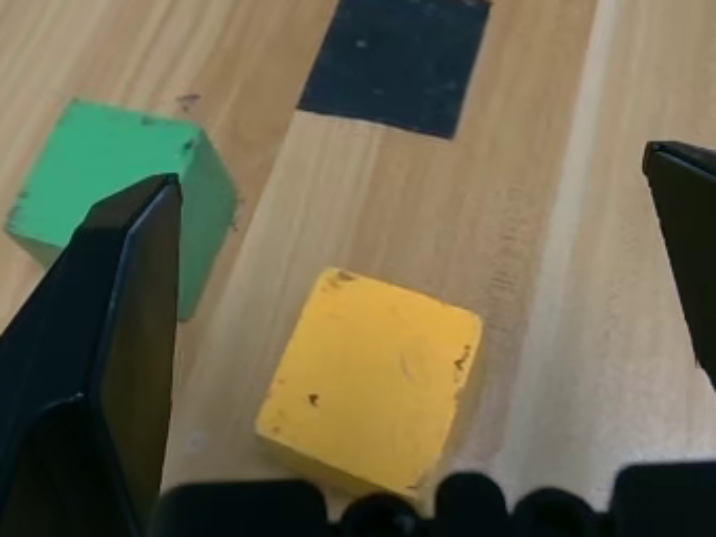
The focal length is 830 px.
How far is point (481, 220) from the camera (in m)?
0.234
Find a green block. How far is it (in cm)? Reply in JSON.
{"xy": [100, 150], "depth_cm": 21.7}
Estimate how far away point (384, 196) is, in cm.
24.3
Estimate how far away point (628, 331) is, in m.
0.212
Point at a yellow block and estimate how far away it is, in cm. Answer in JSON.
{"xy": [371, 375], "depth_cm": 17.7}
